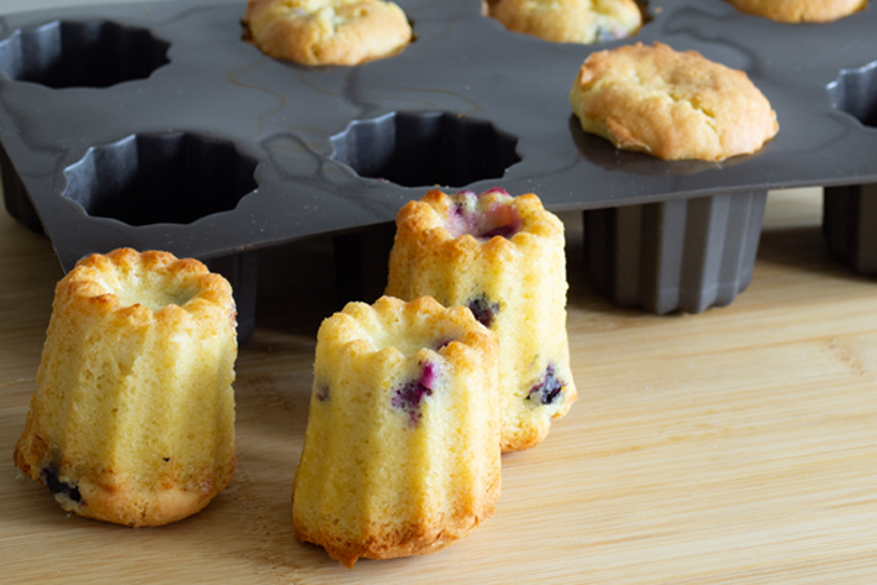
Point x=516, y=306 is how far from the camera? Reply in plain English. Answer: From the lens, point x=516, y=306 is about 40.5cm away.
Check whether the distance from the camera to the baked muffin located at x=135, y=389 exceeds 90cm. True or false? Answer: False
Which lies at a shorter distance from the camera: the round mold opening located at x=161, y=179 or the purple blueberry located at x=415, y=394? Reply in plain English. Answer: Of the round mold opening located at x=161, y=179 and the purple blueberry located at x=415, y=394, nearest the camera position is the purple blueberry.
